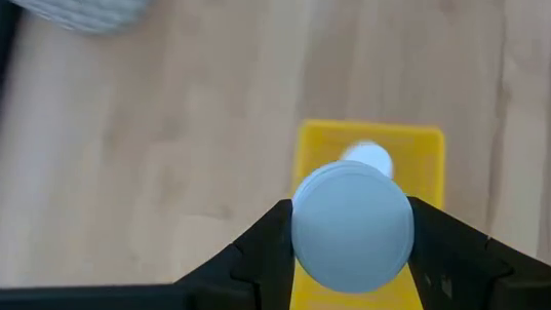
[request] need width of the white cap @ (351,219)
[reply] 3.3 centimetres.
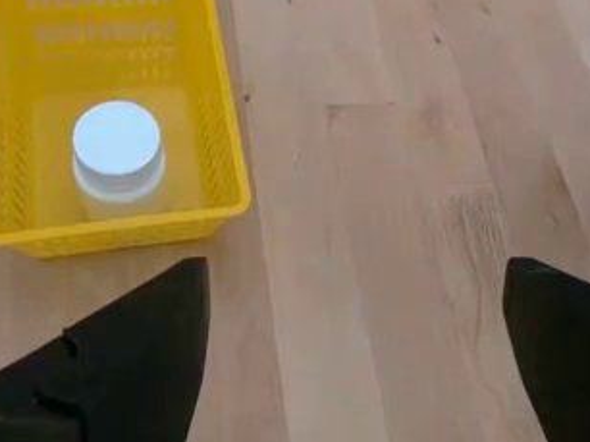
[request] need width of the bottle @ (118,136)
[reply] 3.7 centimetres.
